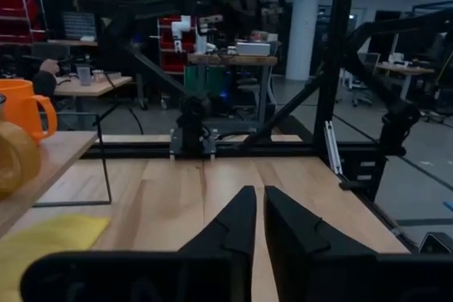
How far does the hand have to reach forward to get level with the amber mug near (3, 148)? Answer in cm. Just the number.
15.1

For a straight-on approach to the yellow cloth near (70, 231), what lateral and vertical repositioning does the gripper need first? Answer in cm.
left: 28.6, down: 21.4

Is the fingertip distance to the orange mug near (22, 113) shorter than 20 centimetres? Yes or no?
No.

How much left-right adjustment before the fingers are lined up with the amber mug near (3, 148)? Answer in cm.
left: 24.0

